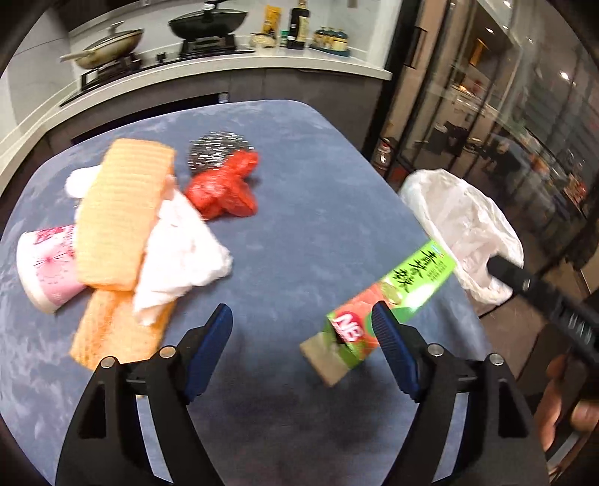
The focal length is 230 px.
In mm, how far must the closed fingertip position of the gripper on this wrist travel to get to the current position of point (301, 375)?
60

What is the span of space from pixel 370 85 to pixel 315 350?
3.192ft

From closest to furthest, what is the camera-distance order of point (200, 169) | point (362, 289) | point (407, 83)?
point (362, 289) < point (200, 169) < point (407, 83)

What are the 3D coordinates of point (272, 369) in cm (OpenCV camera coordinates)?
(-1.9, 8.9, 14.3)

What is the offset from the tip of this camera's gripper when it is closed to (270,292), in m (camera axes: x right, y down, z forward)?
(-0.024, 0.005, 0.048)

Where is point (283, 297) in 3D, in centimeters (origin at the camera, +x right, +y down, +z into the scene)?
(-1.3, 4.3, 17.8)

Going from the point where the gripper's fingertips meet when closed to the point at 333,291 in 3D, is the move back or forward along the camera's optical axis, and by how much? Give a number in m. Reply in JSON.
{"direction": "forward", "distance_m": 0.057}

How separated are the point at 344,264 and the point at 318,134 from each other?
0.245 metres

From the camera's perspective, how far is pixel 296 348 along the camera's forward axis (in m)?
0.155

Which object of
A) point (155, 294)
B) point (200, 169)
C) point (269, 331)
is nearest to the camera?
point (155, 294)

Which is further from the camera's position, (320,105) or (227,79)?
(320,105)

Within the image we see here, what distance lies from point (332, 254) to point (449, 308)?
0.450 feet

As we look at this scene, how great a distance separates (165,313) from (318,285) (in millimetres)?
124

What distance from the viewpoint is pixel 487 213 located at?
33.2 centimetres

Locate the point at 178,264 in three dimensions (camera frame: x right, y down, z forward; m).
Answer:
(-0.081, 0.014, 0.136)

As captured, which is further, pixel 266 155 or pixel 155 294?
pixel 266 155

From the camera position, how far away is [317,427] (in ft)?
0.393

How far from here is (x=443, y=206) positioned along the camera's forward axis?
39.0 centimetres

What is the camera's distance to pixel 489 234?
321 mm

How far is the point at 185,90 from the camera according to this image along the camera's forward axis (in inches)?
20.78

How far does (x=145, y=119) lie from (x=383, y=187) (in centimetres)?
46.1

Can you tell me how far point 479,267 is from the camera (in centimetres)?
34.3

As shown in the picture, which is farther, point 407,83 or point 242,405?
point 407,83

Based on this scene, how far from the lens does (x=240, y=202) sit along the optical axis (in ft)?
0.672

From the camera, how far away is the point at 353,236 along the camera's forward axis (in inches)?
8.97

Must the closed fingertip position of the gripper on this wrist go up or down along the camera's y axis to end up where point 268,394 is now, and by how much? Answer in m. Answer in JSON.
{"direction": "down", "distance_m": 0.069}

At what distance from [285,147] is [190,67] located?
0.501 meters
